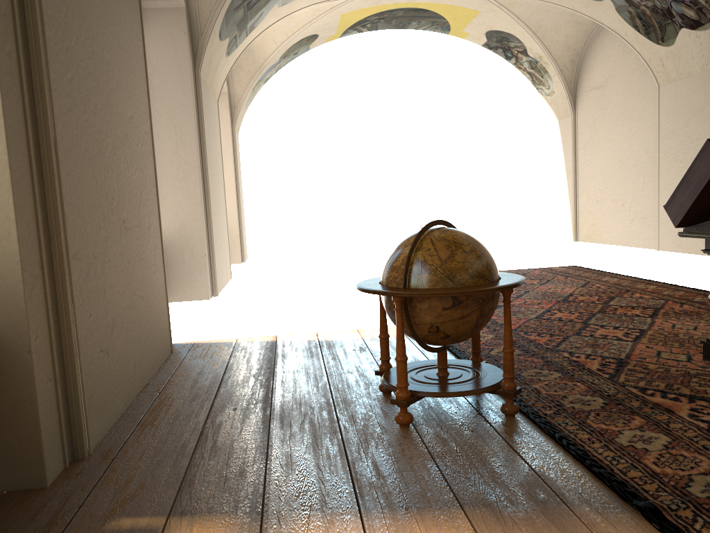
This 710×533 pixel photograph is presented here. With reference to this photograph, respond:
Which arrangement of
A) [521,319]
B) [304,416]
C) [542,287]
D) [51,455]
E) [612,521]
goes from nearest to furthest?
[612,521] < [51,455] < [304,416] < [521,319] < [542,287]

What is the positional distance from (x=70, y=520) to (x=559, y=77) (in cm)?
1998

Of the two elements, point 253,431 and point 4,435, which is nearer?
point 4,435

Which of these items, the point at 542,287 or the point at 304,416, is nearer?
the point at 304,416

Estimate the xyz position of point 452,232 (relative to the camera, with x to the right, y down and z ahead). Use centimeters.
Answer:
(72, -34, 452)

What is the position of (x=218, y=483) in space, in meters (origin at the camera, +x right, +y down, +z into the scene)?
(-0.81, 1.21, 3.63)

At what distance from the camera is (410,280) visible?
4.35 m

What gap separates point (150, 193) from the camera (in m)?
6.66

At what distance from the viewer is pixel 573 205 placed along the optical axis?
20.7m

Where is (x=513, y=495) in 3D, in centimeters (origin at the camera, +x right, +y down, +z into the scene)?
(84, 116, 328)

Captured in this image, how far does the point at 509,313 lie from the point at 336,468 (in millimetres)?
1647

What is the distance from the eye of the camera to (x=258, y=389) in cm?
550

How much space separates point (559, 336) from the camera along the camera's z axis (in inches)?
268

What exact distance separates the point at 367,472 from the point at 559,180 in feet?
65.3

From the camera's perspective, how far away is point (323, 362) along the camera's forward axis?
6390 mm

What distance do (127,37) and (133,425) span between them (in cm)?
381

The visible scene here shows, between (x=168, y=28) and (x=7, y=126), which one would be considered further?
(x=168, y=28)

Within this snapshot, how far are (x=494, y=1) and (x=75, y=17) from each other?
15.5 m

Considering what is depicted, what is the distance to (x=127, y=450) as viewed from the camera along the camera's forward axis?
4.23 metres

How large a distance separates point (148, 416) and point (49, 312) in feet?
4.61

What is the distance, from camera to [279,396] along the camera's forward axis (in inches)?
207

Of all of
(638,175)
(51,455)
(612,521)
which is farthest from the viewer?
(638,175)

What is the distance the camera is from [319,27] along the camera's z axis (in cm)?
1849
